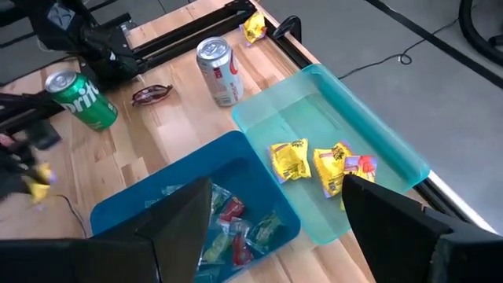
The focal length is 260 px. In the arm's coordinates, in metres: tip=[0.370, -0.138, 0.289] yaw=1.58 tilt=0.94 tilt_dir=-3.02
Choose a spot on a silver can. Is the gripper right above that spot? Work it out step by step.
Silver can: at (215, 59)
Spot straight below the gripper: (295, 268)
Error right in the picture ≈ -0.104 m
Error up in the picture ≈ 0.293 m
Picture right, in the arm's axes = (cos(yaw), sin(yaw)) = (cos(1.58), sin(1.58)) = (-0.009, 1.000)
Picture up, in the arm's axes = (-sin(yaw), cos(yaw)) = (-1.000, -0.009)
Move = error right · picture right + error up · picture up = -0.104 · (-0.009, 1.000) + 0.293 · (-1.000, -0.009) = (-0.292, -0.107) m
Goal = tip + move = (0.370, -0.138) + (-0.292, -0.107) = (0.078, -0.245) m
Length of the move = √((-0.292)² + (-0.107)²) = 0.311 m
Lined up (within 0.02 m)? 0.311 ≥ 0.02, so no
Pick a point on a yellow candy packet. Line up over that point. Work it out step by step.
Yellow candy packet: at (288, 153)
Spot straight below the gripper: (295, 268)
Error right in the picture ≈ 0.002 m
Error up in the picture ≈ 0.170 m
Picture right, in the arm's axes = (cos(yaw), sin(yaw)) = (cos(1.58), sin(1.58)) = (-0.009, 1.000)
Picture up, in the arm's axes = (-sin(yaw), cos(yaw)) = (-1.000, -0.009)
Move = error right · picture right + error up · picture up = 0.002 · (-0.009, 1.000) + 0.170 · (-1.000, -0.009) = (-0.170, 0.000) m
Goal = tip + move = (0.370, -0.138) + (-0.170, 0.000) = (0.200, -0.138) m
Length of the move = √((-0.170)² + 0.000²) = 0.170 m
Already lined up (within 0.02 m)? 0.170 ≥ 0.02, so no
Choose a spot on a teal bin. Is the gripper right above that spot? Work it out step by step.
Teal bin: at (308, 107)
Spot straight below the gripper: (295, 268)
Error right in the picture ≈ 0.045 m
Error up in the picture ≈ 0.277 m
Picture right, in the arm's axes = (cos(yaw), sin(yaw)) = (cos(1.58), sin(1.58)) = (-0.009, 1.000)
Picture up, in the arm's axes = (-sin(yaw), cos(yaw)) = (-1.000, -0.009)
Move = error right · picture right + error up · picture up = 0.045 · (-0.009, 1.000) + 0.277 · (-1.000, -0.009) = (-0.277, 0.043) m
Goal = tip + move = (0.370, -0.138) + (-0.277, 0.043) = (0.093, -0.095) m
Length of the move = √((-0.277)² + 0.043²) = 0.280 m
Lined up (within 0.02 m)? 0.280 ≥ 0.02, so no
